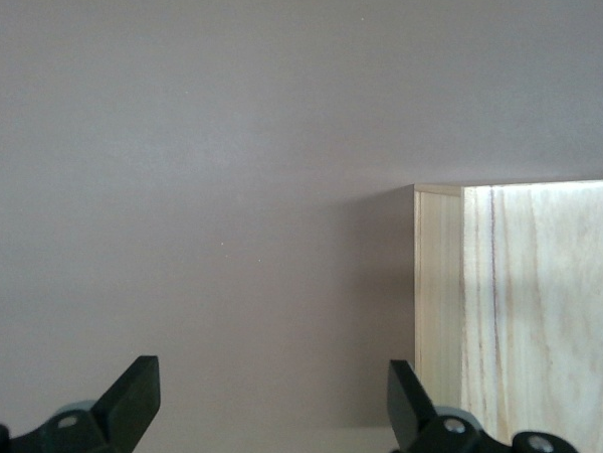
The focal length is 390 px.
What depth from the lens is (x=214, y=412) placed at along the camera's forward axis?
669mm

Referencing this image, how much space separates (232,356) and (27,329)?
1.193ft

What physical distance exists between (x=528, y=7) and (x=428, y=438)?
0.673 metres

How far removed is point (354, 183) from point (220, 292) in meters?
0.281

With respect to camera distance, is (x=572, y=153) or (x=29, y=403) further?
(x=29, y=403)

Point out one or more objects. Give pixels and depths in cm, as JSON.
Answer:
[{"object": "box", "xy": [517, 311], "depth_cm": 41.0}]

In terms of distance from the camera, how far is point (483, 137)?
0.597 metres

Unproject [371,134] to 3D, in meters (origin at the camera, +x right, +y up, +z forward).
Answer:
(0.107, 0.142, 0.604)

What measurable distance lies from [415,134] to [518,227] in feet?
0.821

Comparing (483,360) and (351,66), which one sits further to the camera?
(351,66)

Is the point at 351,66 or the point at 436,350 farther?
the point at 351,66

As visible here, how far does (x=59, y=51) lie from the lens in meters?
0.609

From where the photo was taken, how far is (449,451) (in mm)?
96

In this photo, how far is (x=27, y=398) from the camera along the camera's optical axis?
68.1 centimetres

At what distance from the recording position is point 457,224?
423 millimetres

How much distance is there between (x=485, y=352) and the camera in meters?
0.417

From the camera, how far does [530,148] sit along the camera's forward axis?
0.595 meters

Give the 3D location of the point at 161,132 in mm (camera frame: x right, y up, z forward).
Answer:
(-222, 149, 617)
